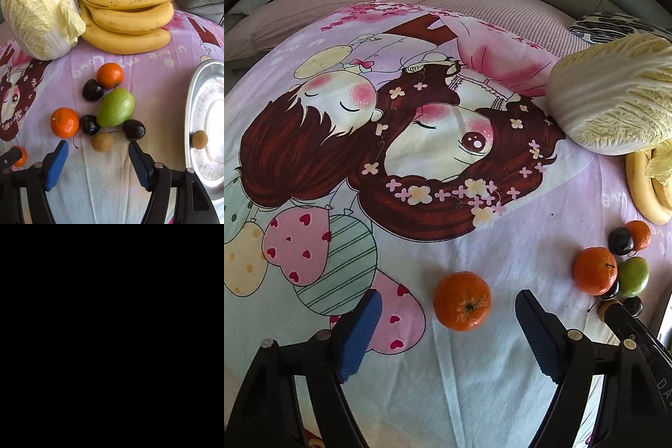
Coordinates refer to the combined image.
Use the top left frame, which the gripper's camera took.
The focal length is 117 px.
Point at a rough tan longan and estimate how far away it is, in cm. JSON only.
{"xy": [102, 142], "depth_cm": 13.3}
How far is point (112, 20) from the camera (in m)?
0.12
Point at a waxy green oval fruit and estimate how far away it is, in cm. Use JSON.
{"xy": [116, 107], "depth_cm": 12.8}
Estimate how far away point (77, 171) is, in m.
0.14
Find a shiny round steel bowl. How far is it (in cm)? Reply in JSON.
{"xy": [195, 95], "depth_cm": 12.6}
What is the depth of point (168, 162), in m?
0.12
